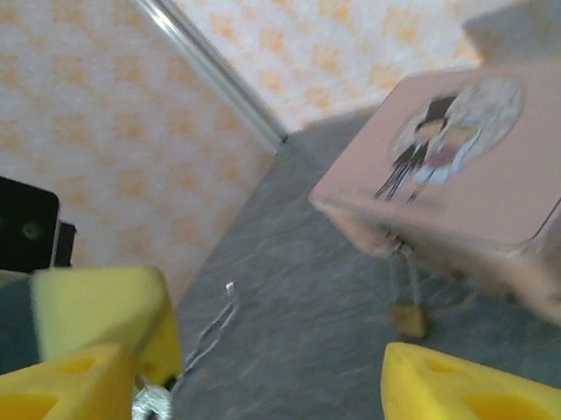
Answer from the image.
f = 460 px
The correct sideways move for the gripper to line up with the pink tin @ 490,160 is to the right.
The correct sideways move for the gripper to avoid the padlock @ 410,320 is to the left.
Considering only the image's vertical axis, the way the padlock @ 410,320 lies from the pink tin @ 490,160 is down.
